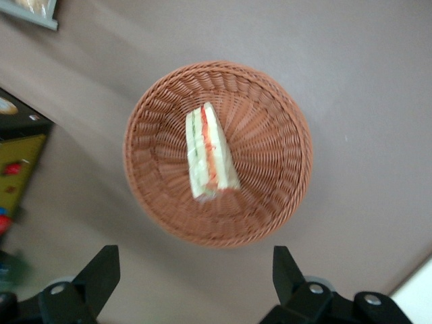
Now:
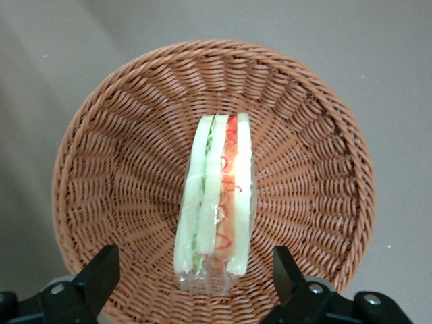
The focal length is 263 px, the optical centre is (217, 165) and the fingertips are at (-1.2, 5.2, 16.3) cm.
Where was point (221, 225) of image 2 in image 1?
[209, 169]
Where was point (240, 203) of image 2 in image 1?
[216, 154]
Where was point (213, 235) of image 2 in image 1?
[206, 175]
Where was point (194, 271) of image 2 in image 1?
[203, 194]
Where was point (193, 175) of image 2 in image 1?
[190, 150]
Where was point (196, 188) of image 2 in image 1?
[193, 156]
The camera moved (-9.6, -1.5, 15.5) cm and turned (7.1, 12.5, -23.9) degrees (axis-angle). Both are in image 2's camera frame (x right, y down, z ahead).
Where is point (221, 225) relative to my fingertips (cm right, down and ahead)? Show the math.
Match in image 1: (209, 169)
Lens distortion: small
With the camera's turn undone = (209, 169) rotated by (-7.1, -12.5, 23.9) degrees = (144, 186)
Parallax in x = 144 - 221 = -77 px
Pixels from centre = 144 - 217 = -73 px
Depth = (focal length * move right - pixels from centre * move ahead) / parallax = (263 * (-9.6) - (-73) * 15.5) / (-77) = (-2524.8 - (-1131.5)) / (-77) = -1393.3 / (-77) = 18.1 cm
Right of the camera = (x - centre x) * depth / focal length = (221 - 217) * 18.1 / 263 = 0.3 cm
Down from the camera = (y - centre y) * depth / focal length = (225 - 165) * 18.1 / 263 = 4.1 cm
Offset = (right, down, depth) - fingertips = (0.3, 4.1, 18.1) - (-1.2, 5.2, 16.3) = (1.5, -1.1, 1.8) cm
If I closed now, would that point be between the fingertips? no
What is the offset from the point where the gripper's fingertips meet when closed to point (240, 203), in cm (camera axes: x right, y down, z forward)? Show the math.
Match in image 1: (216, 154)
Lens distortion: small
With the camera's turn undone = (216, 154) rotated by (-7.1, -12.5, 23.9) degrees = (157, 174)
Parallax in x = 157 - 240 = -83 px
Pixels from centre = 157 - 217 = -60 px
Depth = (focal length * move right - pixels from centre * move ahead) / parallax = (263 * (-9.6) - (-60) * 15.5) / (-83) = (-2524.8 - (-930)) / (-83) = -1594.8 / (-83) = 19.2 cm
Right of the camera = (x - centre x) * depth / focal length = (240 - 217) * 19.2 / 263 = 1.7 cm
Down from the camera = (y - centre y) * depth / focal length = (203 - 165) * 19.2 / 263 = 2.8 cm
Offset = (right, down, depth) - fingertips = (1.7, 2.8, 19.2) - (-1.2, 5.2, 16.3) = (2.9, -2.4, 2.9) cm
If I closed now, would that point be between the fingertips? no
